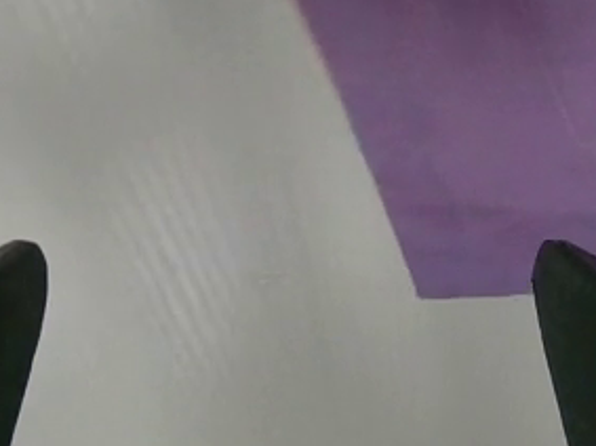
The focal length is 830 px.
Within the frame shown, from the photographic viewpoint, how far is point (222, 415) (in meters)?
0.302

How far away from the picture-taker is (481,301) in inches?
9.33

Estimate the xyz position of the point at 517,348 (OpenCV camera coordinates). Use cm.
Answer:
(6.6, 3.7, 25.0)

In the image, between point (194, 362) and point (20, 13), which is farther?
point (194, 362)

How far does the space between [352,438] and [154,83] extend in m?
0.161

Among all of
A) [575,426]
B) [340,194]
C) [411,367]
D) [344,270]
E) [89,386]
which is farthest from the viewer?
[89,386]

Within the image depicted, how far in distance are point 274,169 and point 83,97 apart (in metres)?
0.051

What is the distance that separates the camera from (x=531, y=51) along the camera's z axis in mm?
175

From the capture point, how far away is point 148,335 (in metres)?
0.273

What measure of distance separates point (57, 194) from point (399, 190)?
3.68 inches

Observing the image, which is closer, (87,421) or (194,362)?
(194,362)

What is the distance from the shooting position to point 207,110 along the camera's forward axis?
0.199 metres

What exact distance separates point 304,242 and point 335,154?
0.035 metres

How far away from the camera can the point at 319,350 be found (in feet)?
0.873

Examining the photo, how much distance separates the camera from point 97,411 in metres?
0.314

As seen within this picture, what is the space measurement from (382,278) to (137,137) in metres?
0.079

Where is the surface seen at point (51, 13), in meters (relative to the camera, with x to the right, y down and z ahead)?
(-0.056, -0.048, 0.186)

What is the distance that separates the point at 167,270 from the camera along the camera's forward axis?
0.809ft

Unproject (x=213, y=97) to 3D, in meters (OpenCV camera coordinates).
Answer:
(-0.020, -0.030, 0.196)

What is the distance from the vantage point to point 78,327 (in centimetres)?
27.4

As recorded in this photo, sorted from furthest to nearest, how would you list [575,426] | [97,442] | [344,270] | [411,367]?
[97,442], [411,367], [344,270], [575,426]

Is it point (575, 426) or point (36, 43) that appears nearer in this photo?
point (575, 426)

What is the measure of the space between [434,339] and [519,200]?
6.5 centimetres
